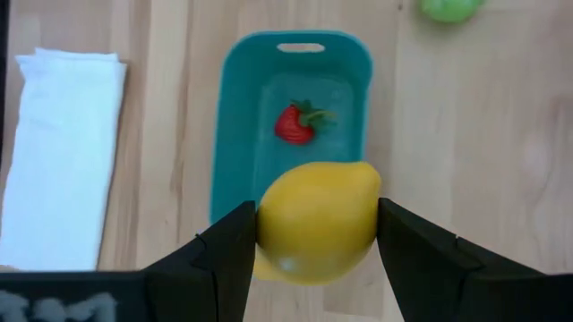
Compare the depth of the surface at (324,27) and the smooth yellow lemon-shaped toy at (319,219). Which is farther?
Probably the surface at (324,27).
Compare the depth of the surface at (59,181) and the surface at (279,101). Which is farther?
Probably the surface at (59,181).
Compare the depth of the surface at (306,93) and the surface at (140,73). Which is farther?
Probably the surface at (140,73).
